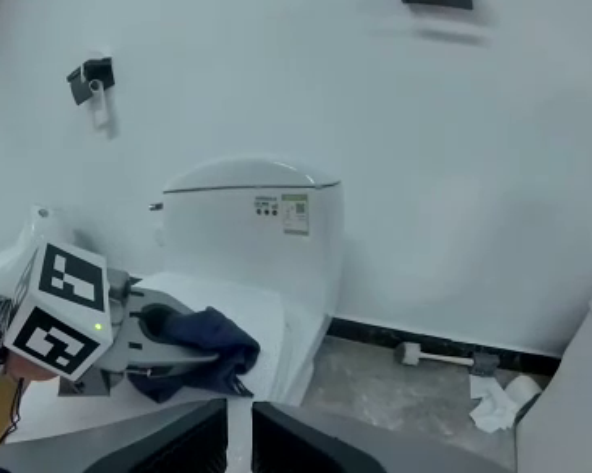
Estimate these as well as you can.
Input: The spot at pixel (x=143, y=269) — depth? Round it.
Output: about 107 centimetres
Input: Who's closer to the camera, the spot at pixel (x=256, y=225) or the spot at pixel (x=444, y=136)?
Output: the spot at pixel (x=256, y=225)
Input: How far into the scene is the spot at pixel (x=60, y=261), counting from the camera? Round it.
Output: about 13 centimetres
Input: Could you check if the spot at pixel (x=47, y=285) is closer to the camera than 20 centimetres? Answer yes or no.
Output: yes
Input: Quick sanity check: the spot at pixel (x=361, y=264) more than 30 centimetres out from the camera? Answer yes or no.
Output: yes
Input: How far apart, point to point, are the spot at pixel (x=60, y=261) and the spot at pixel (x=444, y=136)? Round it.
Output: about 75 centimetres
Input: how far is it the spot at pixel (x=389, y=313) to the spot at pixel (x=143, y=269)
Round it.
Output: about 113 centimetres
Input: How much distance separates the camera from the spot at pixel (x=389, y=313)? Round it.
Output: about 80 centimetres
